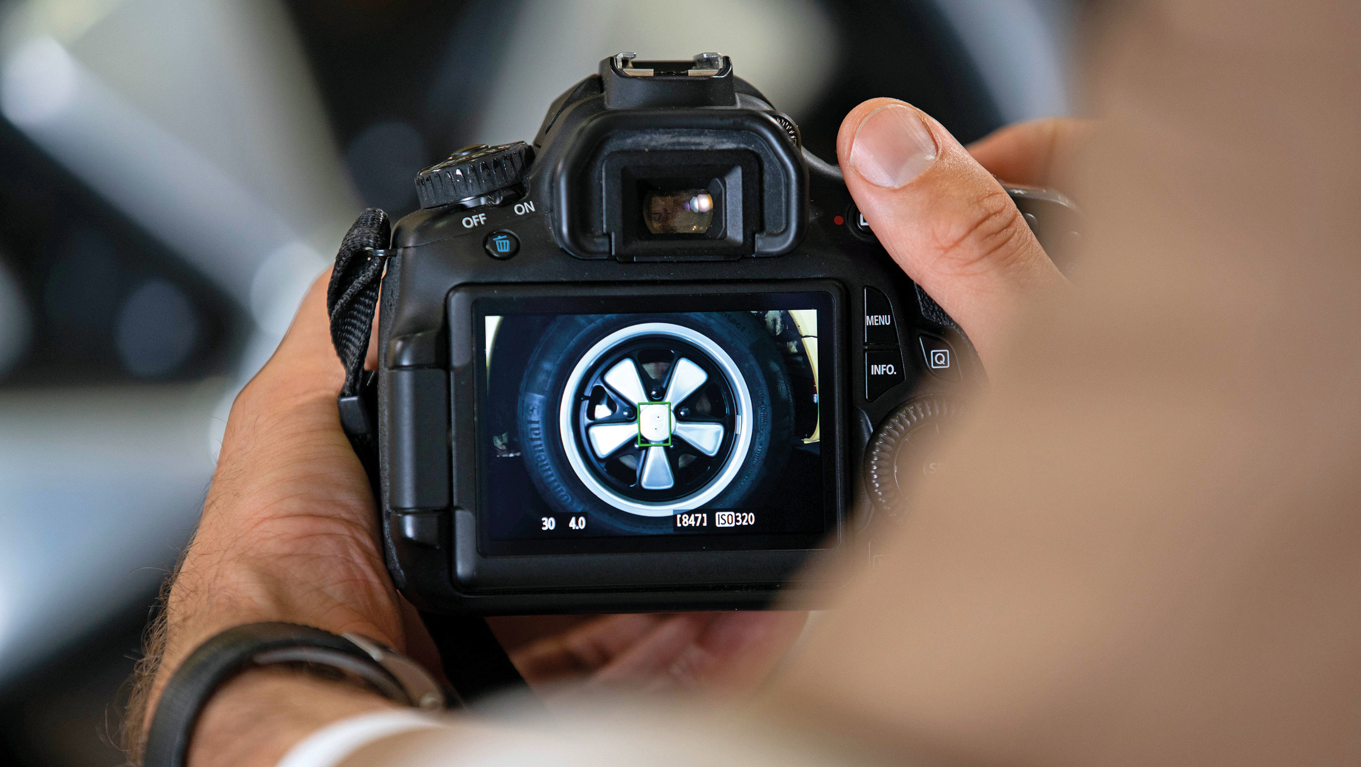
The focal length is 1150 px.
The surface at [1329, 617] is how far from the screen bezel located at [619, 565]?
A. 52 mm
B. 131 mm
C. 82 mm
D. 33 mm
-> B. 131 mm
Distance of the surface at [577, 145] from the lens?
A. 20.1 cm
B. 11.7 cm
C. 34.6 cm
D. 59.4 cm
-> A. 20.1 cm
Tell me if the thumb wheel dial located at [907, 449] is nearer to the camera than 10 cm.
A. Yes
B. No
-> B. No
